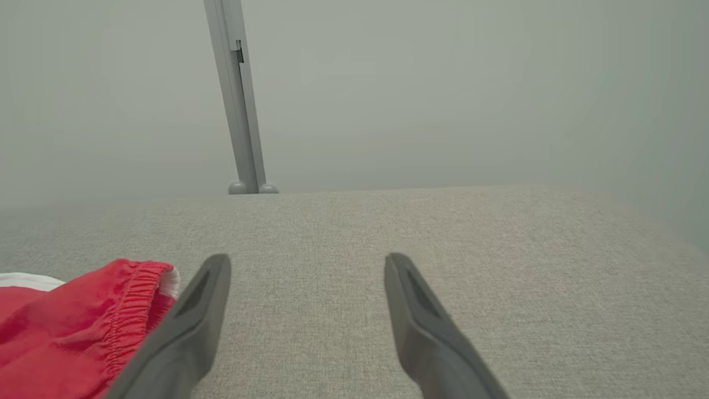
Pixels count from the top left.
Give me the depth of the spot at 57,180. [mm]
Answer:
Approximately 733mm
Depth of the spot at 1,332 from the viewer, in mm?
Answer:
Approximately 196mm
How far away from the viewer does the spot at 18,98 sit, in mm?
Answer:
Approximately 650mm
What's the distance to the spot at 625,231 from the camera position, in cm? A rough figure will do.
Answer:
Approximately 38cm
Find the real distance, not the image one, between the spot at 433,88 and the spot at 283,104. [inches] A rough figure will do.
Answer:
Approximately 10in
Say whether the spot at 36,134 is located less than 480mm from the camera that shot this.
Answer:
No
